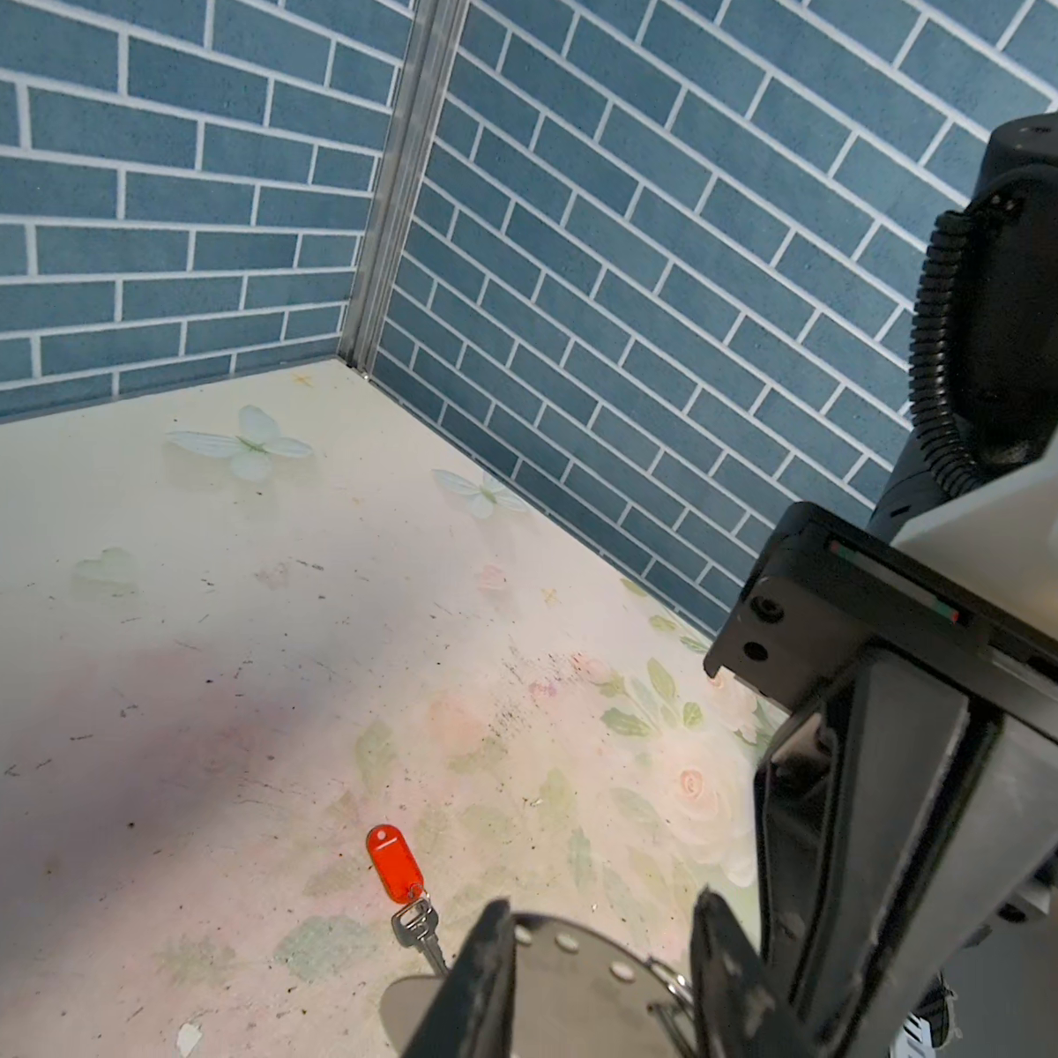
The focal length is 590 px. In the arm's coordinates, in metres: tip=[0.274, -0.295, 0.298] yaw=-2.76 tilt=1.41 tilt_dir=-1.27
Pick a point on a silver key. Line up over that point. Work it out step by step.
Silver key: pixel (414, 920)
Spot straight below the gripper: below the picture
Offset right in the picture: about 0.026 m
Offset up in the picture: about 0.126 m
Picture right, in the arm's axes = (cos(yaw), sin(yaw)) = (cos(-2.76), sin(-2.76)) = (-0.928, -0.372)
Picture up, in the arm's axes = (-sin(yaw), cos(yaw)) = (0.372, -0.928)
Move = offset right * picture right + offset up * picture up = 0.026 * (-0.928, -0.372) + 0.126 * (0.372, -0.928) = (0.023, -0.127) m
Target = tip + move = (0.274, -0.295) + (0.023, -0.127) = (0.297, -0.422) m
Length of the move = sqrt(0.023^2 + (-0.127)^2) = 0.129 m
Already lined up (within 0.02 m)? 0.129 >= 0.02, so no
